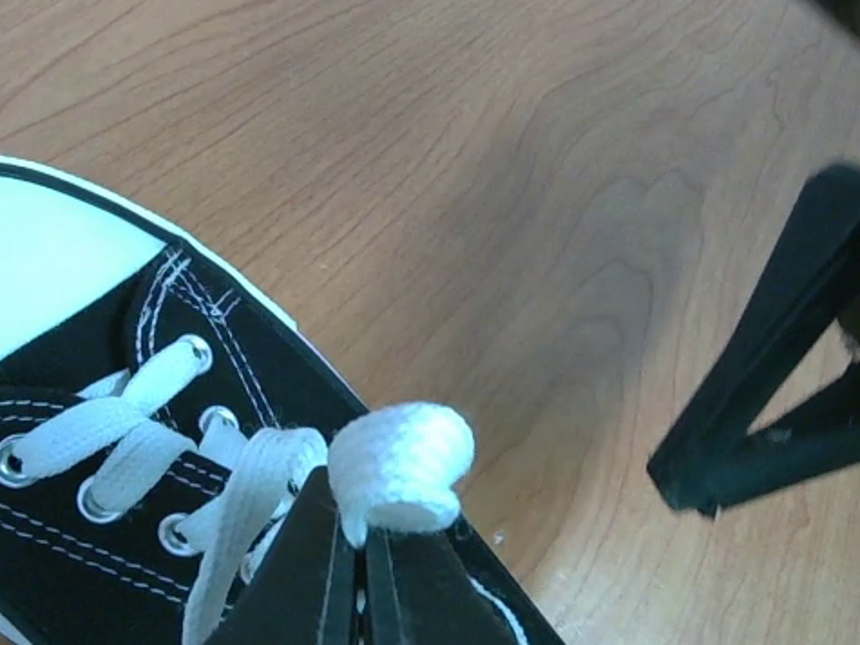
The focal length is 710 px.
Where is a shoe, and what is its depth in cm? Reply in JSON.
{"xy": [47, 375], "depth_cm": 13.9}
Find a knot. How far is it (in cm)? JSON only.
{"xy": [397, 461], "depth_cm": 7.8}
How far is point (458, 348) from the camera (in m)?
0.219
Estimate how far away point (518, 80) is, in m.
0.290
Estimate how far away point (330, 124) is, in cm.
24.6
